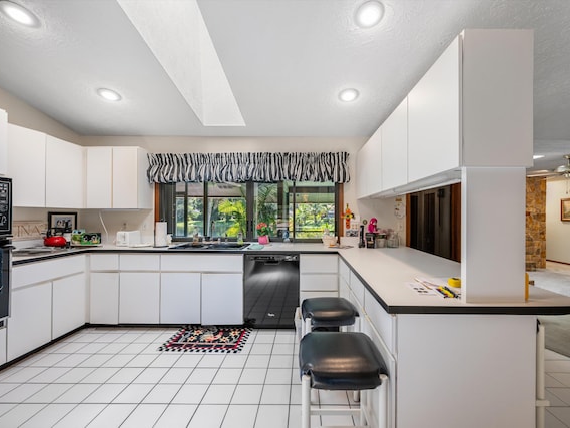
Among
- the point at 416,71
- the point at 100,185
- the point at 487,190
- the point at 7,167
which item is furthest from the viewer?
the point at 100,185

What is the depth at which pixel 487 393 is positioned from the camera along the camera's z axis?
108 cm

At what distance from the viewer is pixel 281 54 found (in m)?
2.13

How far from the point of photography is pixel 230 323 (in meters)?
2.98

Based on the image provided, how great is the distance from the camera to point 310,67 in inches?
88.6

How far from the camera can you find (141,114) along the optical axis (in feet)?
10.3

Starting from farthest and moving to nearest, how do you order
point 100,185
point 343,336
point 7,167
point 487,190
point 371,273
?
1. point 100,185
2. point 7,167
3. point 371,273
4. point 343,336
5. point 487,190

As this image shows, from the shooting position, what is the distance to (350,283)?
2.20m

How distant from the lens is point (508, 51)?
3.48ft

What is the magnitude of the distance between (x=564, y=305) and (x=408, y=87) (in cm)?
203

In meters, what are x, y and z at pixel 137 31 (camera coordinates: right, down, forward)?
(-1.11, -1.38, 2.09)

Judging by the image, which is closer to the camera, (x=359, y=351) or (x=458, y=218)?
(x=359, y=351)

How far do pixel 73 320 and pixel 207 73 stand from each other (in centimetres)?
311

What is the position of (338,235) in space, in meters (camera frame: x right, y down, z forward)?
(0.72, 0.28, 3.55)

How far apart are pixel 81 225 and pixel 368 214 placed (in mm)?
3777

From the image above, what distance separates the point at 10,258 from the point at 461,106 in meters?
3.07

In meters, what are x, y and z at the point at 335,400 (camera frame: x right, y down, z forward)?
(0.35, 1.30, 1.85)

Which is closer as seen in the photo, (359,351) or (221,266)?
(359,351)

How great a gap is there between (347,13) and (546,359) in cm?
328

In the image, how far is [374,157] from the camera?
99.8 inches

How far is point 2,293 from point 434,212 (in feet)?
12.1

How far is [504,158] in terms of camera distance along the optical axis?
3.50 feet
